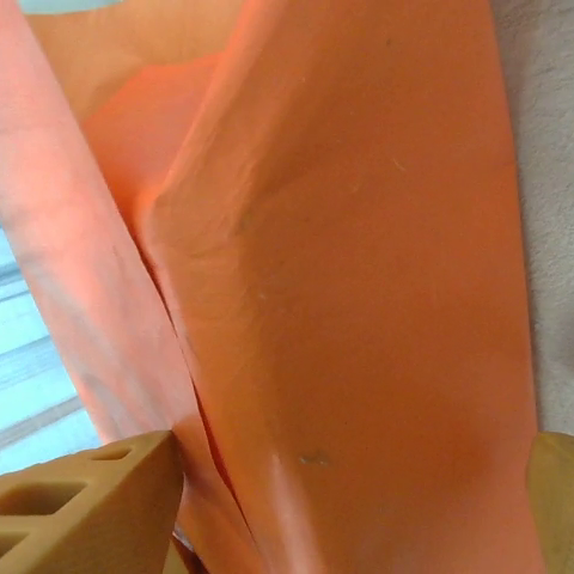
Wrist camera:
For the jaws to point directly at the paper at x=356, y=275, the camera frame direction is up.
